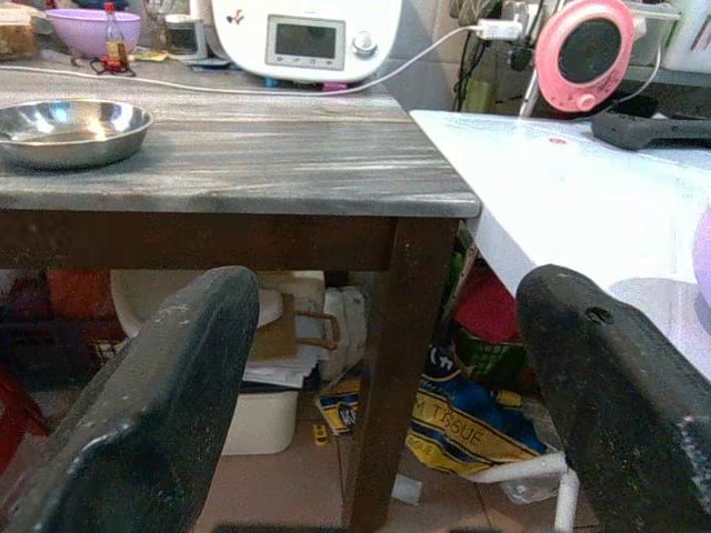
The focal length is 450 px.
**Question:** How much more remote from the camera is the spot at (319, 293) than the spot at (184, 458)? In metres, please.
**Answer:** roughly 0.915 m

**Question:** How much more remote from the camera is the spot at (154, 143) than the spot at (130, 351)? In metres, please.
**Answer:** roughly 0.370 m

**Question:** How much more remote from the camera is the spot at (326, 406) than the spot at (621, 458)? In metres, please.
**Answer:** roughly 0.872 m

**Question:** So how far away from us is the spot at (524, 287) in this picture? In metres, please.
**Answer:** roughly 0.099 m

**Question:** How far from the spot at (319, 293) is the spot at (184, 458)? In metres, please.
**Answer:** roughly 0.918 m

